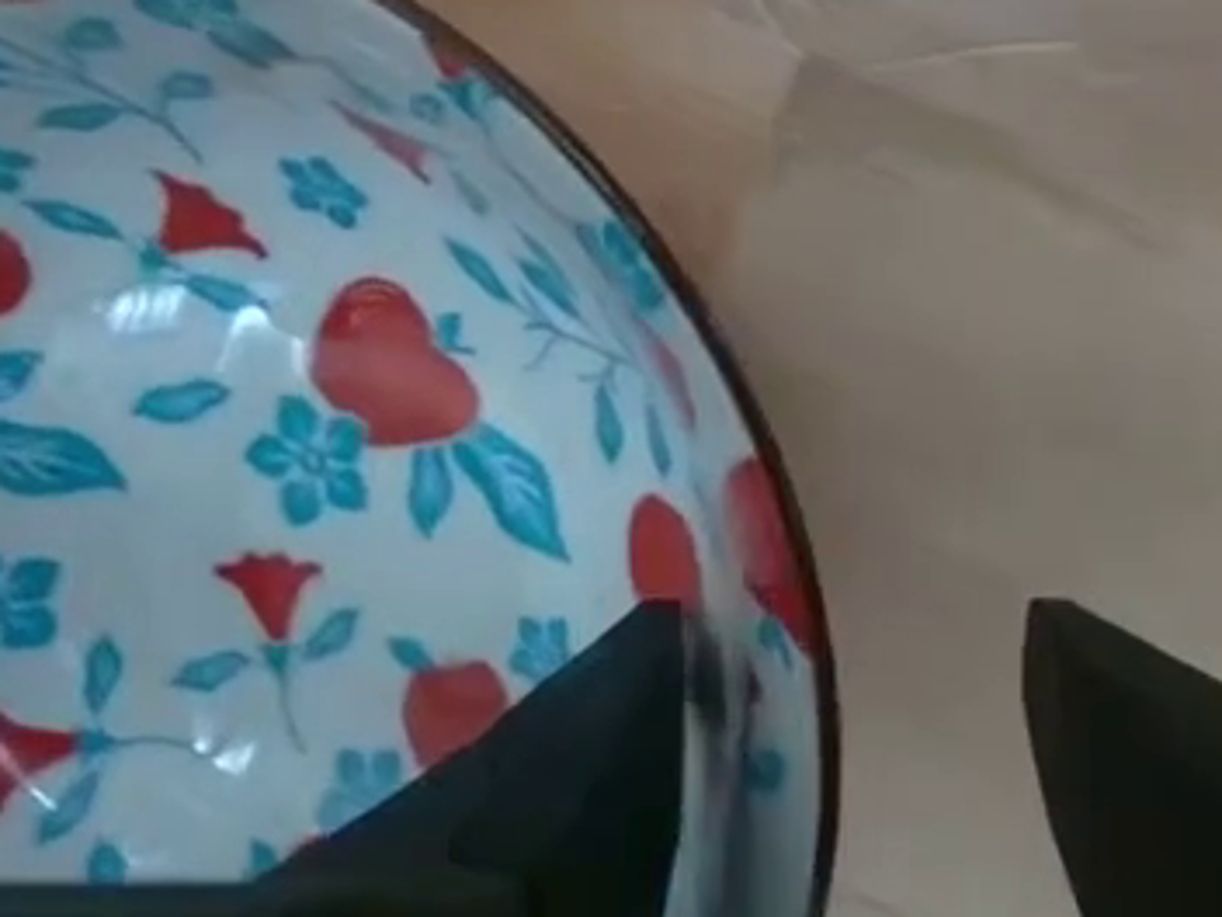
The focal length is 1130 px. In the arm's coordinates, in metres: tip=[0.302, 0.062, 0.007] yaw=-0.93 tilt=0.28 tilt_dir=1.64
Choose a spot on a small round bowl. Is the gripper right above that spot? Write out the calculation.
Small round bowl: at (199, 418)
Where the gripper would land: (854, 636)
Gap right in the picture ≈ -0.073 m
Gap up in the picture ≈ 0.018 m
Picture right, in the arm's axes = (cos(yaw), sin(yaw)) = (cos(-0.93), sin(-0.93)) = (0.598, -0.802)
Picture up, in the arm's axes = (-sin(yaw), cos(yaw)) = (0.802, 0.598)
Move = gap right * picture right + gap up * picture up = -0.073 * (0.598, -0.802) + 0.018 * (0.802, 0.598) = (-0.029, 0.069) m
Goal = tip + move = (0.302, 0.062) + (-0.029, 0.069) = (0.273, 0.131) m
Distance to move = sqrt((-0.029)^2 + 0.069^2) = 0.075 m
Lined up (within 0.02 m)? 0.075 >= 0.02, so no
